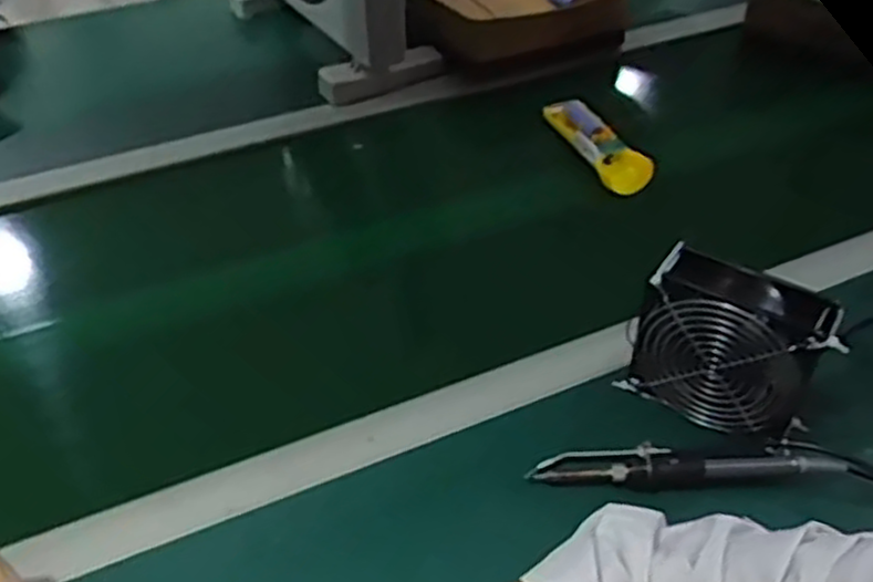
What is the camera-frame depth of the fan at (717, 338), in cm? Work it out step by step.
Edges: (649, 277), (848, 351)
Real span parallel to the image plane ≈ 14.9 cm
Span in pixels = √((848 - 649)² + (351 - 277)²) = 212 px
Focal length ≈ 860 px
Distance = focal length × real span / span in pixels = 860 × 14.9 / 212 = 60.4 cm
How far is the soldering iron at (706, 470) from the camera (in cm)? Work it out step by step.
Edges: (535, 467), (850, 467)
Real span parallel to the image plane ≈ 21.8 cm
Span in pixels = 850 - 535 = 315 px
Distance = focal length × real span / span in pixels = 860 × 21.8 / 315 = 59.5 cm
